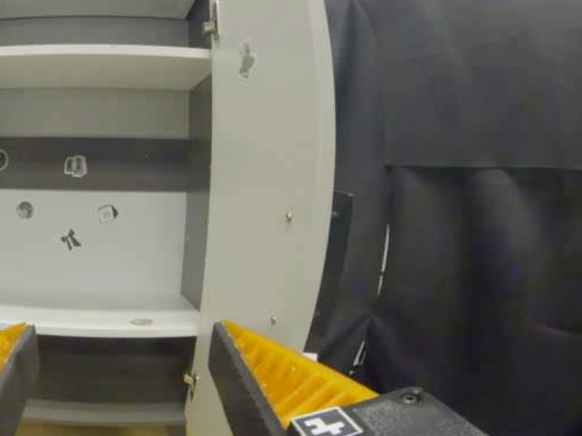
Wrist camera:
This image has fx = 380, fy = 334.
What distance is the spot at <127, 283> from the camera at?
0.743 meters.
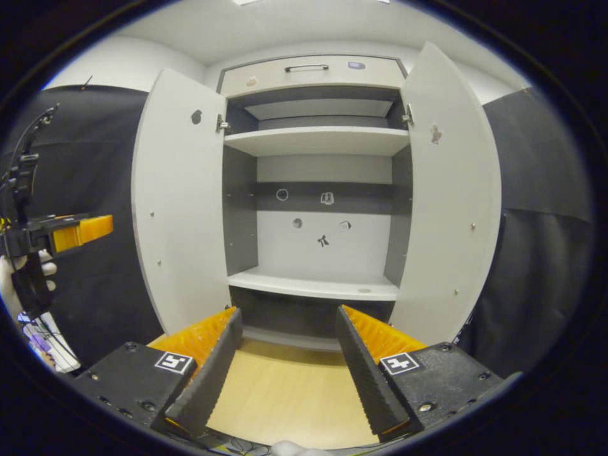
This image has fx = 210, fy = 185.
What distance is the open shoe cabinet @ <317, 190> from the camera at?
0.734 meters.
